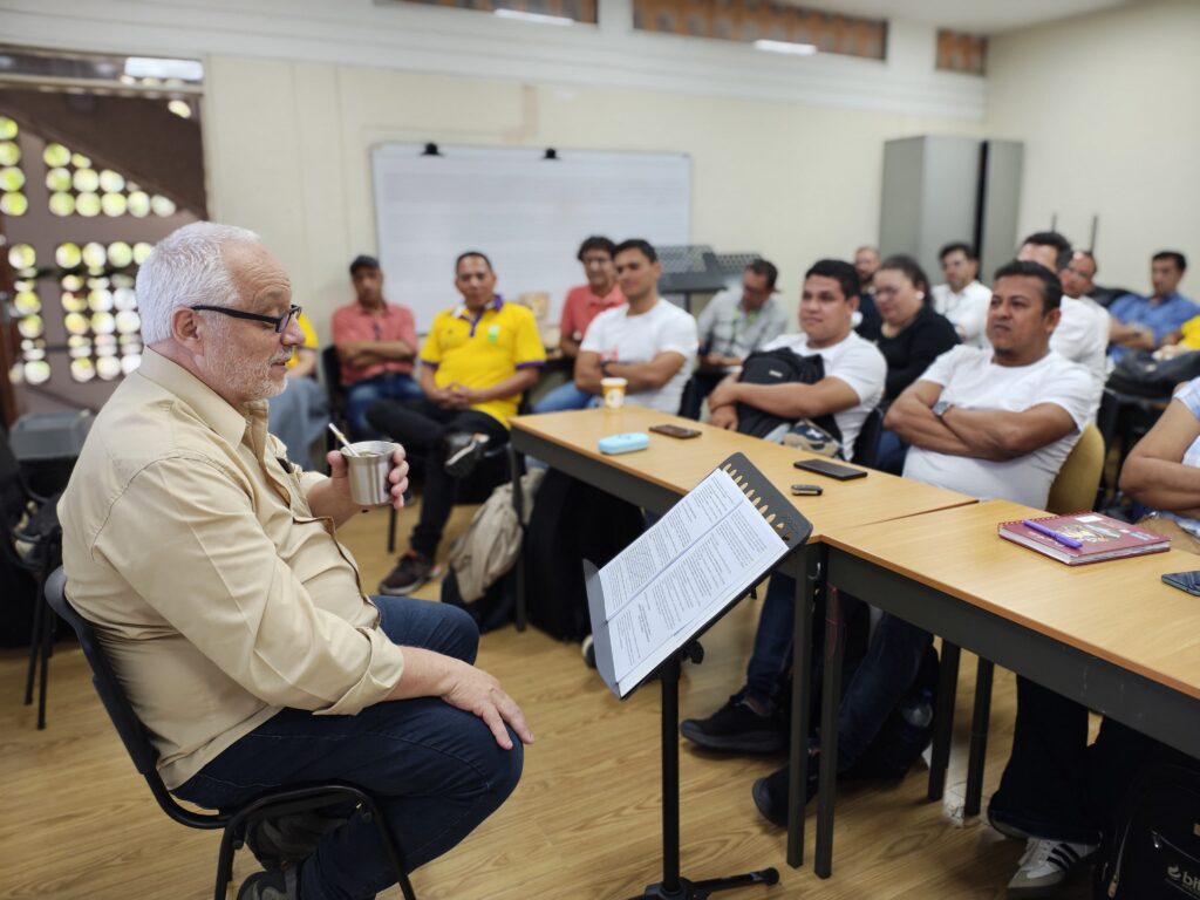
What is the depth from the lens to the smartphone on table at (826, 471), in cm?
206.8
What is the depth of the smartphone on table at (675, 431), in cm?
254.5
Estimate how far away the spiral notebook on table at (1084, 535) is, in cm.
150.7
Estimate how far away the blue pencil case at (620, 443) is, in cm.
234.4
